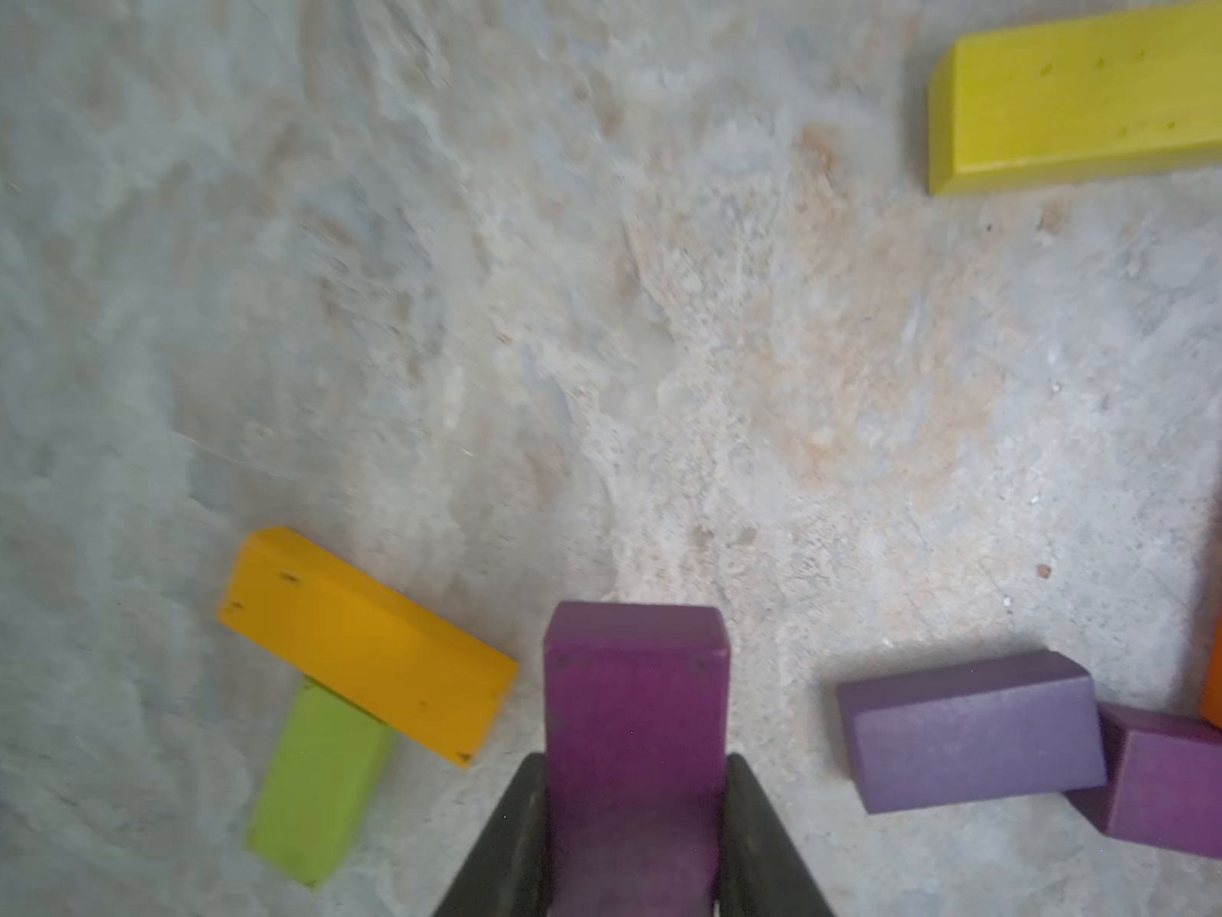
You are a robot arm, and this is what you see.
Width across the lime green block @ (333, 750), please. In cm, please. About 3.1 cm.
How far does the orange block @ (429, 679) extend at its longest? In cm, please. About 8.6 cm.
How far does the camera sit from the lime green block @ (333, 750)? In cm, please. About 15.3 cm.
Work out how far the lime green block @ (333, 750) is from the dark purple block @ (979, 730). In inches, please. About 7.1 in.
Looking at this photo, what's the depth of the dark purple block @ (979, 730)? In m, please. About 0.132 m.
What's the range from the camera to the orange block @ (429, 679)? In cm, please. About 14.7 cm.
